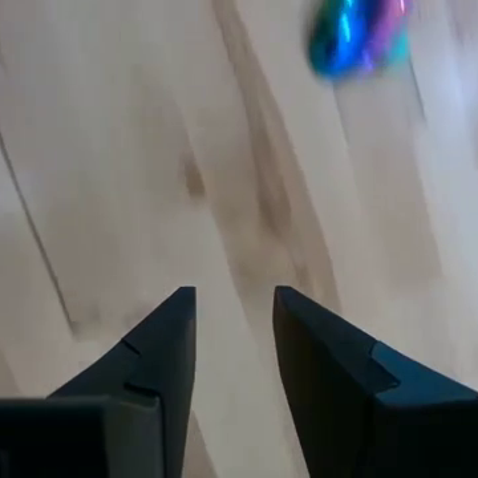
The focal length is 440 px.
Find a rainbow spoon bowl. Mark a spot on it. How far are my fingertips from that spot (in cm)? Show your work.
Where the fingertips would meet: pixel (247, 311), depth ≈ 10.9 cm
Rainbow spoon bowl: pixel (352, 32), depth ≈ 23.0 cm
Ahead = object depth - fingertip depth = 23.0 - 10.9 = 12.1 cm
Right of the fingertips ≈ 6.8 cm
Down from the fingertips ≈ -12.8 cm
Distance = sqrt(ahead^2 + right^2 + down^2) = sqrt(12.1^2 + 6.8^2 + (-12.8)^2) = 18.9 cm
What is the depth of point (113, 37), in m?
0.21
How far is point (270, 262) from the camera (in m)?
0.24
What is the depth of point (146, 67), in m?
0.21
